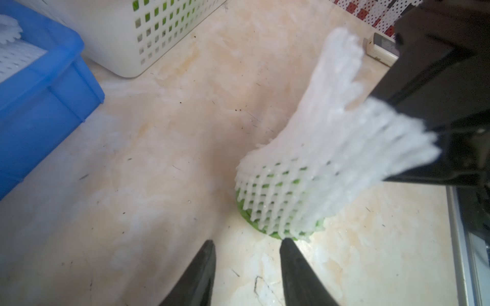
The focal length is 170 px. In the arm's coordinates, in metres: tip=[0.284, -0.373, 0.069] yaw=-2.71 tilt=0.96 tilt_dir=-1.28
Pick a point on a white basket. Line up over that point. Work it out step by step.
White basket: at (128, 31)
Spot straight below the gripper: (233, 247)
Error right in the picture ≈ -0.098 m
Error up in the picture ≈ 0.142 m
Picture right, in the arm's axes = (cos(yaw), sin(yaw)) = (cos(-2.71), sin(-2.71)) = (-0.908, -0.418)
Picture up, in the arm's axes = (-sin(yaw), cos(yaw)) = (0.418, -0.908)
Move = error right * picture right + error up * picture up = -0.098 * (-0.908, -0.418) + 0.142 * (0.418, -0.908) = (0.148, -0.088) m
Goal = tip + move = (0.284, -0.373) + (0.148, -0.088) = (0.432, -0.461) m
Length of the move = sqrt(0.148^2 + (-0.088)^2) = 0.172 m
Lined up to begin with (within 0.02 m)? 0.172 >= 0.02, so no
